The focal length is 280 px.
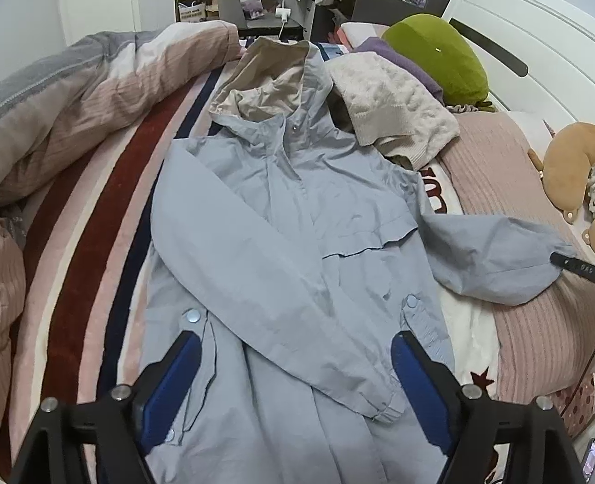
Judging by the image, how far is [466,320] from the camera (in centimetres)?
36.3

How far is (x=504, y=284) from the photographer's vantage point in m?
0.327

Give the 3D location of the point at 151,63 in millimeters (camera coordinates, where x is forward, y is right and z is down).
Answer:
(518, -353, -439)

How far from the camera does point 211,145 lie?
485mm

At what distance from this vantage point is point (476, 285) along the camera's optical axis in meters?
0.350

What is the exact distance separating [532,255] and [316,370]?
361 millimetres

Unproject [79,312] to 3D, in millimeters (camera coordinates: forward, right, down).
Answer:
(299, -306, 94)

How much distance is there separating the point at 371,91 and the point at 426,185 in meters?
0.212

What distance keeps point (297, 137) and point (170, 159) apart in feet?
0.739

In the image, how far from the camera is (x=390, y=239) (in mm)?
392

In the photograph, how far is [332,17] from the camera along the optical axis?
5.705ft

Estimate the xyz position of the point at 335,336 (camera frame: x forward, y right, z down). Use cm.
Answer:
(27.7, 4.0, 9.7)

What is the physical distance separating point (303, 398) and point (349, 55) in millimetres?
631

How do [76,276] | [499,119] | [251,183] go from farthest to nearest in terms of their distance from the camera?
[499,119] > [251,183] > [76,276]

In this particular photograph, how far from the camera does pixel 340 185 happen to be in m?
0.465

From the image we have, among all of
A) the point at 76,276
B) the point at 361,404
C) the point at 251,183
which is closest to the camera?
the point at 361,404

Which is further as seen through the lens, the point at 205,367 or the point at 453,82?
the point at 453,82

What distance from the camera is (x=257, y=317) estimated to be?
0.990 ft

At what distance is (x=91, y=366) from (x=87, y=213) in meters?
0.266

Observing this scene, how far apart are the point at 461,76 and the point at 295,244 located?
0.620m

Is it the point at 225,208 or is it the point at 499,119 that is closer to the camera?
the point at 225,208

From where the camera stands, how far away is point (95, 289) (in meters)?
0.324
